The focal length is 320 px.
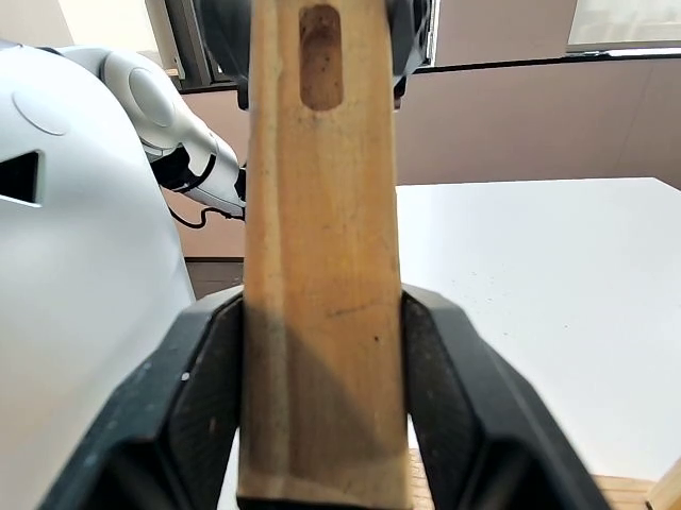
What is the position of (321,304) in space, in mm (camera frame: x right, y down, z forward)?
(-4, 8, 83)

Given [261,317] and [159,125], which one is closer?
[261,317]

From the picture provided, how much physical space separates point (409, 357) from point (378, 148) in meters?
0.058

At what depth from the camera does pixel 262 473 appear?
7.6cm

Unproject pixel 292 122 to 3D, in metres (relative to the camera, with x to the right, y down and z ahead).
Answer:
(-0.012, -0.043, 0.092)

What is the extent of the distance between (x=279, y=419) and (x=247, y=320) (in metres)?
0.026

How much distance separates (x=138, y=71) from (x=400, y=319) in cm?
30.9

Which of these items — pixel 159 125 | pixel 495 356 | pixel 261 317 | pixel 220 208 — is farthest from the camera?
pixel 220 208

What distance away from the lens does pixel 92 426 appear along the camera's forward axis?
0.052 metres

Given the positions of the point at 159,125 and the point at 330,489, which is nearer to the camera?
the point at 330,489

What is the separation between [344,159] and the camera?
0.295 ft

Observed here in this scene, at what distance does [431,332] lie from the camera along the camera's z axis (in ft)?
0.234

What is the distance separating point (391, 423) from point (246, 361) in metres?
0.039

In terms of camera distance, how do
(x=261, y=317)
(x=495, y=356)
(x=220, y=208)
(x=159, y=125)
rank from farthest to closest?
(x=220, y=208), (x=159, y=125), (x=261, y=317), (x=495, y=356)

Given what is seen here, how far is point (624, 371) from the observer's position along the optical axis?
0.318m

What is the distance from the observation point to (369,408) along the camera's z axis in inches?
3.07

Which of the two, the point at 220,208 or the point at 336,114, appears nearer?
the point at 336,114

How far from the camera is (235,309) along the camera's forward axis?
3.25 inches

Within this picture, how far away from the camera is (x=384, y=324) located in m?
0.082

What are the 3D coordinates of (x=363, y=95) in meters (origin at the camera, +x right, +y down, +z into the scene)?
(0.008, -0.051, 0.093)

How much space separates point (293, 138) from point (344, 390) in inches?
2.72

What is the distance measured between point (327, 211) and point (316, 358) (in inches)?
1.52

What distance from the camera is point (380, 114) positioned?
9.3cm
